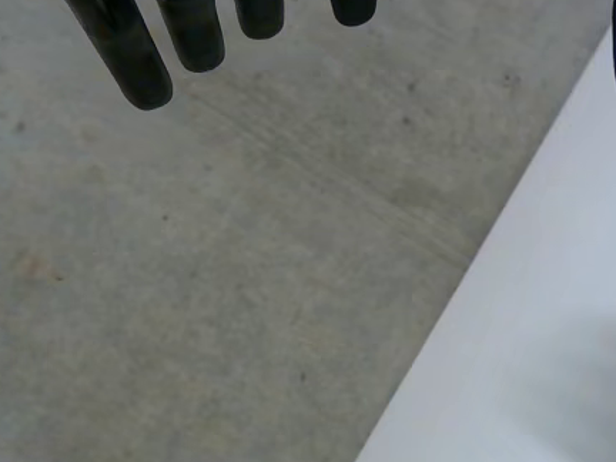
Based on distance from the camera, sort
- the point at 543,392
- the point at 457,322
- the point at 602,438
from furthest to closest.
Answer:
the point at 457,322 > the point at 543,392 > the point at 602,438

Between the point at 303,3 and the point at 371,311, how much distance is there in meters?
0.354

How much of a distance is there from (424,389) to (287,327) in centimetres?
16.5

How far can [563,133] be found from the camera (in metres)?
0.593

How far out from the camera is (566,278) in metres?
0.414

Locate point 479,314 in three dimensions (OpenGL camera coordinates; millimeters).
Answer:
(168, -82, -533)

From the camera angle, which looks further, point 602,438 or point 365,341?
point 365,341

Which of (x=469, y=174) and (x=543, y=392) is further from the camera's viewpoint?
(x=469, y=174)

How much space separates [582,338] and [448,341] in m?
0.223

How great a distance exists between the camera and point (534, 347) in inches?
15.91

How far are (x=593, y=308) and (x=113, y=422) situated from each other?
493 millimetres

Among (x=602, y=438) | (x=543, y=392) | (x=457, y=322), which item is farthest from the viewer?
(x=457, y=322)

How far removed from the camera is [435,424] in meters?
0.485

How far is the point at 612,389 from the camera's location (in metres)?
0.299

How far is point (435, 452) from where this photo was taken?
17.86 inches

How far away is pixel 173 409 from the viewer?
0.615 m

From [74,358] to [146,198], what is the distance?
18.2cm

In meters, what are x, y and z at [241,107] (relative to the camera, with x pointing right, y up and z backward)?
(-0.071, 0.134, -0.622)

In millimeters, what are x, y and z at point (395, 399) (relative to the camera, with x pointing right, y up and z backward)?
(99, -190, -619)

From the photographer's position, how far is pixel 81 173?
60.9cm

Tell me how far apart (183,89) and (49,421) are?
0.374 metres

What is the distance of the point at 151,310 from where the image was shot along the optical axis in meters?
0.614

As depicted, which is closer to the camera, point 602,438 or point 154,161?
point 602,438
